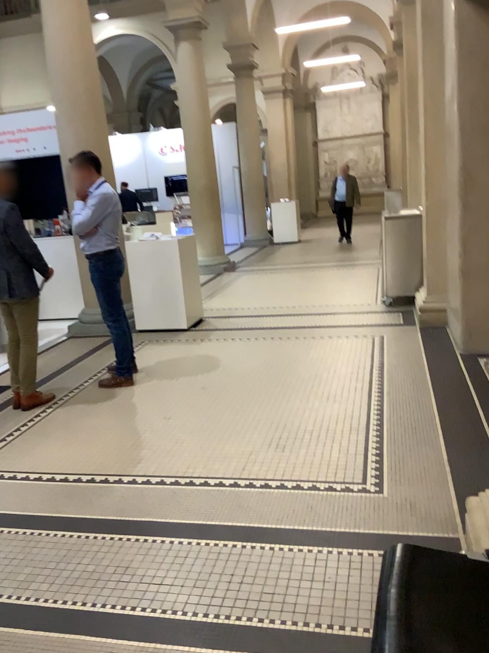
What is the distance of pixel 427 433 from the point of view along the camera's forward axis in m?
3.41

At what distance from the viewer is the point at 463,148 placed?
468 centimetres

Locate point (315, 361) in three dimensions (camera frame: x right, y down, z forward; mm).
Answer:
(579, 281, 4838)

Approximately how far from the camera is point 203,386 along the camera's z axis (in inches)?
179

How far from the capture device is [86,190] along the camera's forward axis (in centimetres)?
448

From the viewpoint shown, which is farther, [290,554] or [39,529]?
[39,529]

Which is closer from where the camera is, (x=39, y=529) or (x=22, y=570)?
(x=22, y=570)

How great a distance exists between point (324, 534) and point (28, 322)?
2703mm

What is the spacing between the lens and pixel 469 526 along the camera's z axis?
2225 millimetres

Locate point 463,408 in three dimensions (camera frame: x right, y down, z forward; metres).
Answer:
(1.36, 0.51, 3.71)

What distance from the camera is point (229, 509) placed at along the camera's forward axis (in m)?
2.80

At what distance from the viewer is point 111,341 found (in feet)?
15.6

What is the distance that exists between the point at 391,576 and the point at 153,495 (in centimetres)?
168

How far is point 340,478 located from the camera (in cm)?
299

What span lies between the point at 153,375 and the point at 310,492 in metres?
2.34

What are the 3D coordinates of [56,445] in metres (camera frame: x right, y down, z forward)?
(-1.17, 0.74, 3.71)

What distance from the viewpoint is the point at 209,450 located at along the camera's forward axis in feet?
11.3

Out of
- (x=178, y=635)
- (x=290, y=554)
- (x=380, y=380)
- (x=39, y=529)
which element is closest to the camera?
(x=178, y=635)

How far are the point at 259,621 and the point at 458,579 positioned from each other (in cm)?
81

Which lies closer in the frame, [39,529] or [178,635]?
[178,635]

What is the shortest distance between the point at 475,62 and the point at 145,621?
4.48 meters

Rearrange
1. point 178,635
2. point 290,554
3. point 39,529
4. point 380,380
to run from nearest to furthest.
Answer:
point 178,635 → point 290,554 → point 39,529 → point 380,380

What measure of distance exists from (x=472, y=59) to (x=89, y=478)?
13.4 ft
